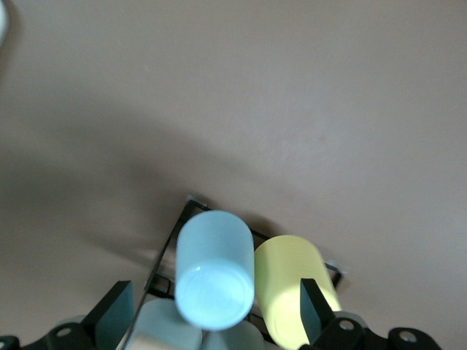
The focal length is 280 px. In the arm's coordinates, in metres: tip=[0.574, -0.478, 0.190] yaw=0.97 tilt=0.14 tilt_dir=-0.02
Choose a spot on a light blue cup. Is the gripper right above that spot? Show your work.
Light blue cup: at (215, 267)
Going straight down, the gripper lands at: (216, 232)
Offset right in the picture ≈ -0.001 m
Offset up in the picture ≈ -0.016 m
Picture right, in the arm's axes = (cos(yaw), sin(yaw)) = (cos(0.97), sin(0.97)) = (0.565, 0.825)
Picture up, in the arm's axes = (-sin(yaw), cos(yaw)) = (-0.825, 0.565)
Move = offset right × picture right + offset up × picture up = -0.001 × (0.565, 0.825) + (-0.016) × (-0.825, 0.565) = (0.013, -0.010) m
New position = tip + move = (0.574, -0.478) + (0.013, -0.010) = (0.587, -0.488) m
Length of the move = √(0.013² + (-0.010)²) = 0.016 m
Lined up (within 0.02 m)? 0.016 < 0.02, so yes
